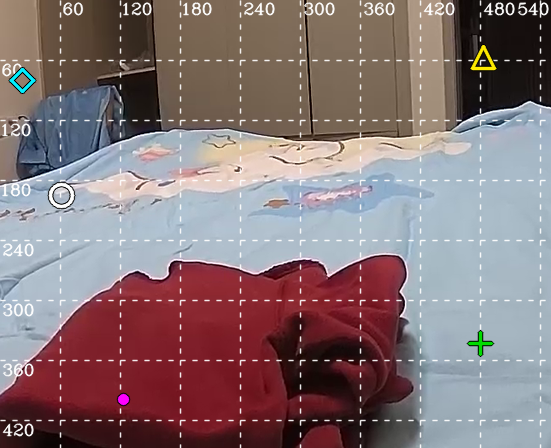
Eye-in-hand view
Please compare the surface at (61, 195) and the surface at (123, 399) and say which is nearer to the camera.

The surface at (123, 399).

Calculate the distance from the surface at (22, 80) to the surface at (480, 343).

3.04 m.

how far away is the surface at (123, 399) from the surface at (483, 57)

4.44 m.

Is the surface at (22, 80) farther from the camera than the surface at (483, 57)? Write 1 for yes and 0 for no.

0

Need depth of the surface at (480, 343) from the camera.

0.44 m.

